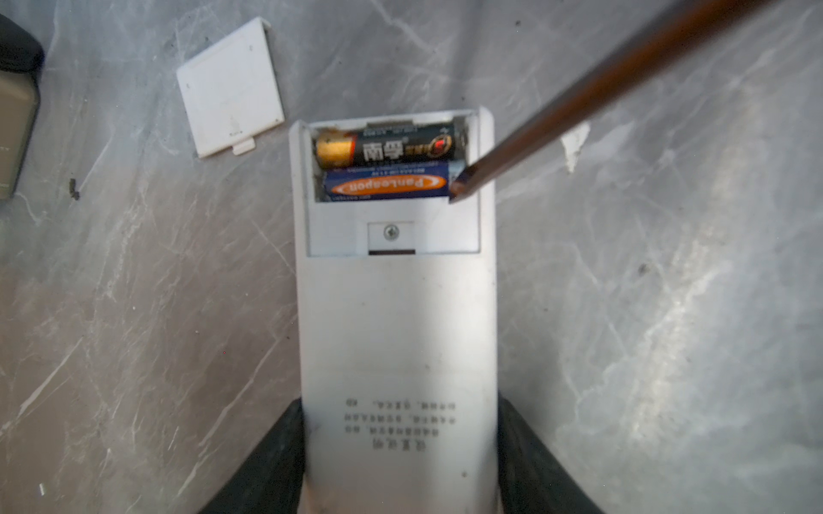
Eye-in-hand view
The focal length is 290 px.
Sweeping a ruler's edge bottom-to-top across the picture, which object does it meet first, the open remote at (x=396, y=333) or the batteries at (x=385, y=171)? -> the open remote
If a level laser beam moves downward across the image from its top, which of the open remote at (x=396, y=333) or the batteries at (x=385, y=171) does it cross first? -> the batteries
